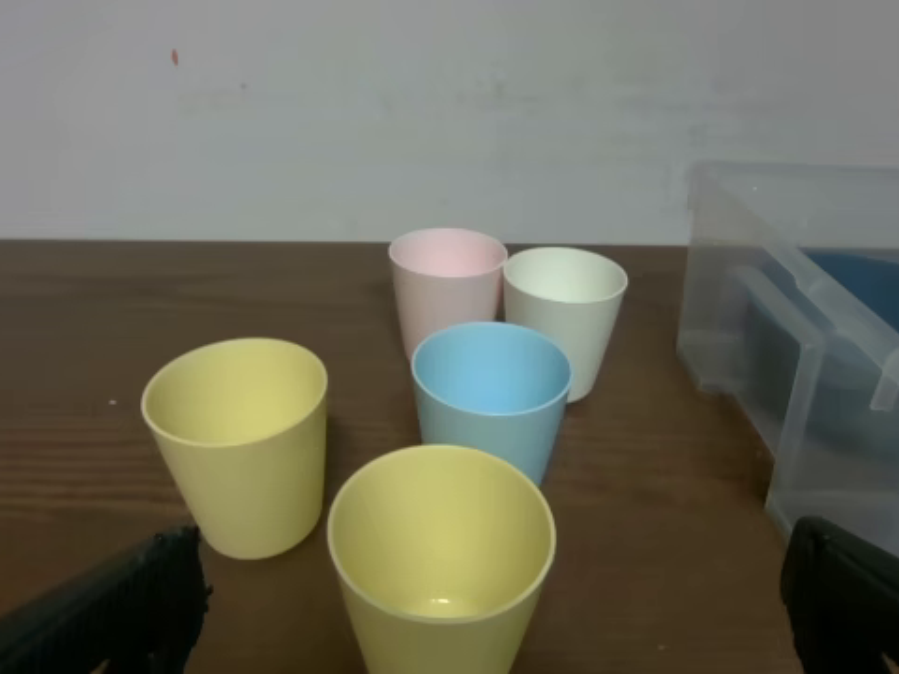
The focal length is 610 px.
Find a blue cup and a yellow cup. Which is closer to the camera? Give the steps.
Blue cup: at (491, 375), depth ≈ 32.3 cm
Yellow cup: at (235, 405), depth ≈ 29.3 cm
Compare the depths: 29.3 < 32.3
Closer: yellow cup
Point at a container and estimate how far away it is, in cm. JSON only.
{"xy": [841, 380], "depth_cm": 27.4}
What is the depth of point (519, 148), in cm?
55.6
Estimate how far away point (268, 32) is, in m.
0.493
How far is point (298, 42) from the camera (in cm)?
49.8
